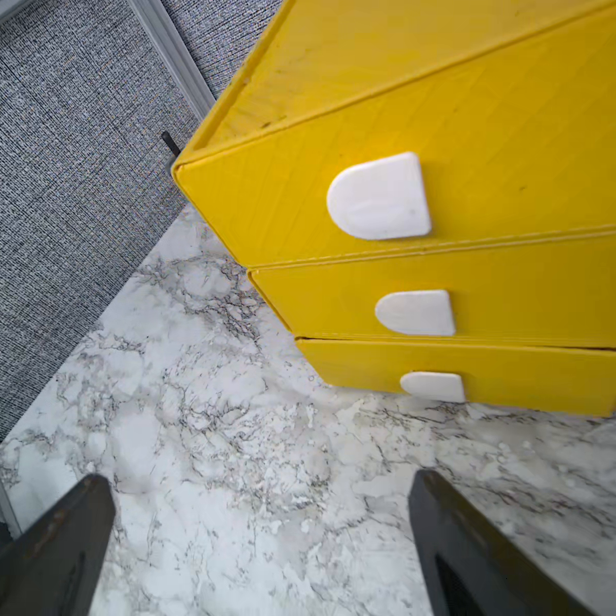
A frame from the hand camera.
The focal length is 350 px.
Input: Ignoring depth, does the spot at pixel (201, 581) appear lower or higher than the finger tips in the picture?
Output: Lower.
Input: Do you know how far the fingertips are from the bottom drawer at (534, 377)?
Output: 18.6 centimetres.
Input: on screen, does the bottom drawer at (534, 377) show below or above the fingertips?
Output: Above.
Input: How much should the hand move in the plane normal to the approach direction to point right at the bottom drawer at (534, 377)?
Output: Right 15.5 centimetres, down 3.7 centimetres.
